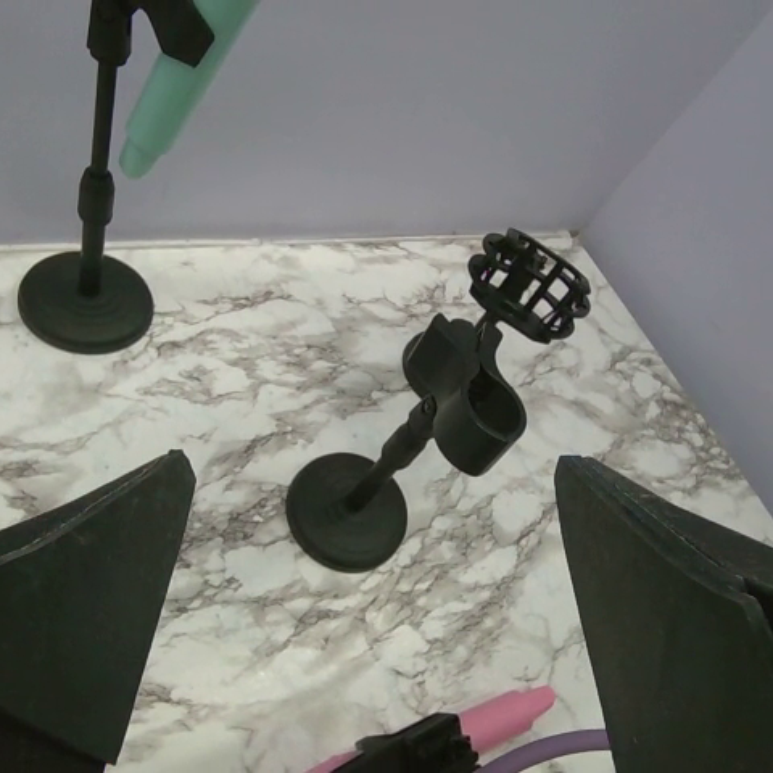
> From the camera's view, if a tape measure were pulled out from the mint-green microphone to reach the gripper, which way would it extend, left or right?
Right.
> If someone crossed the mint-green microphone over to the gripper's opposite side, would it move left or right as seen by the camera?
Right.
